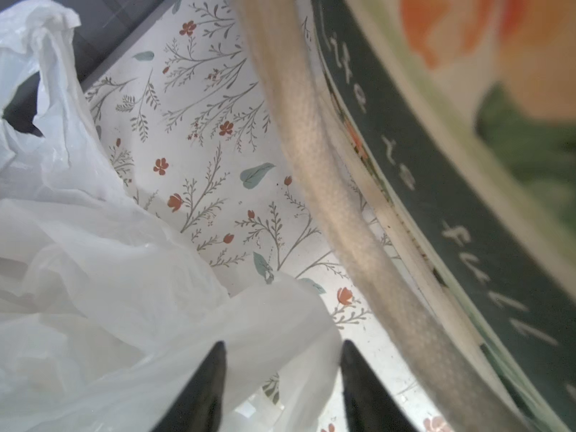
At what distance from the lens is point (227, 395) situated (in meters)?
0.110

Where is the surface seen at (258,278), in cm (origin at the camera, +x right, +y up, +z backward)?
(-2.4, -4.8, -19.8)

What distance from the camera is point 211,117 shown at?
234mm

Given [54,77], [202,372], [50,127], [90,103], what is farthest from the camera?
[90,103]

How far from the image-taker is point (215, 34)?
0.251 metres

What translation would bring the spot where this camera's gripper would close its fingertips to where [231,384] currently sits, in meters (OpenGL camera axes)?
(-0.023, -0.023, -0.018)

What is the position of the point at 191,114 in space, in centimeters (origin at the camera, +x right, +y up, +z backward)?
(-9.7, 9.5, -23.9)

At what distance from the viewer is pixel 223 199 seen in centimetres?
21.6

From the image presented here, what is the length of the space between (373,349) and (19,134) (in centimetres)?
34.1

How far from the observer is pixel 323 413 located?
17.2cm

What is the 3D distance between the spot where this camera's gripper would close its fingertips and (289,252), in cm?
10.5

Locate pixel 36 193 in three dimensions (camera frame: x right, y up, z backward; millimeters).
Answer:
(-234, 20, -219)

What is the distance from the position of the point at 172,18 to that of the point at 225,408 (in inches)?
13.53

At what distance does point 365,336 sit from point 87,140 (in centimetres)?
26.9

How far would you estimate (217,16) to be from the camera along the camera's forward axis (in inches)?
9.99

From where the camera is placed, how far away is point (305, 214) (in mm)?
199

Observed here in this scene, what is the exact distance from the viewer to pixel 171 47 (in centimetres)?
26.0

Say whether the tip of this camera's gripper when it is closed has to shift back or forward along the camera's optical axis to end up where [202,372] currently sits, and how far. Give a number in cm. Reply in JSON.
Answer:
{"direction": "back", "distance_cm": 1.8}

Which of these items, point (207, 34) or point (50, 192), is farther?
point (207, 34)

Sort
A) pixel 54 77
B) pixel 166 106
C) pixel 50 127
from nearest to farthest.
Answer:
1. pixel 54 77
2. pixel 50 127
3. pixel 166 106

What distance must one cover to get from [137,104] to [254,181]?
0.162 m

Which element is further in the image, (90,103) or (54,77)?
(90,103)

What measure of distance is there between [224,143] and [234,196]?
5.0 cm

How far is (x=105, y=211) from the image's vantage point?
0.214 metres

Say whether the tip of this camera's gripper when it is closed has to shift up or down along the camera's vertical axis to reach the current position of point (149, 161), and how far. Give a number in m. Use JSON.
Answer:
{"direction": "up", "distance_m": 0.102}

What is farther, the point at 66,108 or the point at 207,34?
the point at 207,34

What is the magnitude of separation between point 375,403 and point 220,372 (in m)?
0.051
